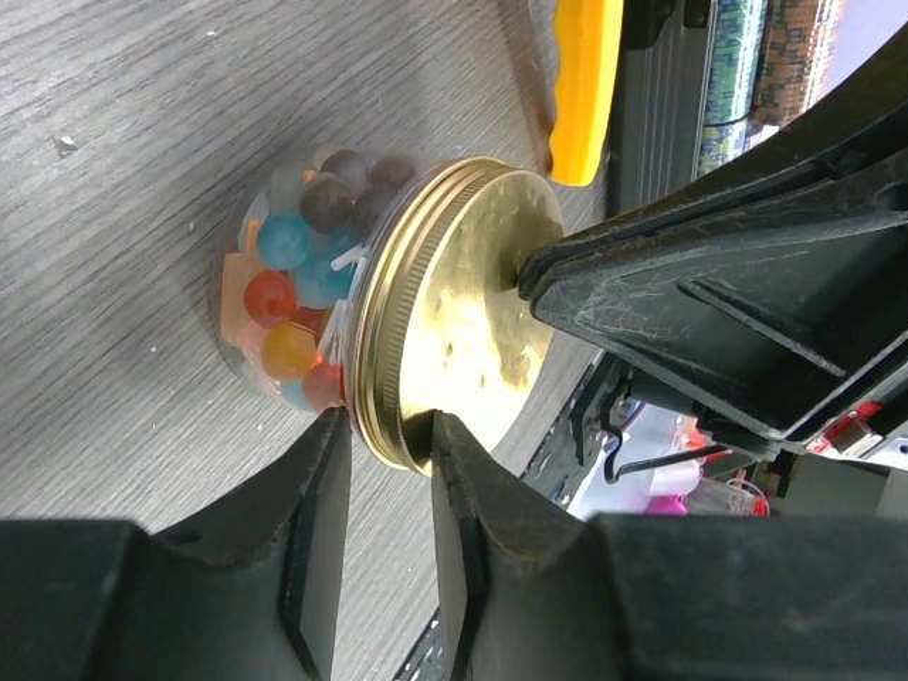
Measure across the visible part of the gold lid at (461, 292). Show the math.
True size ~ 7.3 cm
Opposite edges: (409, 467), (500, 163)
Apparent size = sqrt((500 - 409)**2 + (467 - 163)**2) = 317 px
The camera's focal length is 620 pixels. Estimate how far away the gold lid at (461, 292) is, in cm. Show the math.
Depth = focal length * true size / apparent size = 620 * 7.3 / 317 = 14.3 cm
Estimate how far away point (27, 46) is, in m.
0.115
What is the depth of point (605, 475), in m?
0.577
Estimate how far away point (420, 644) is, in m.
0.341
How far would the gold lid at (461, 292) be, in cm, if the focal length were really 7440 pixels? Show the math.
Depth = focal length * true size / apparent size = 7440 * 7.3 / 317 = 171.3 cm
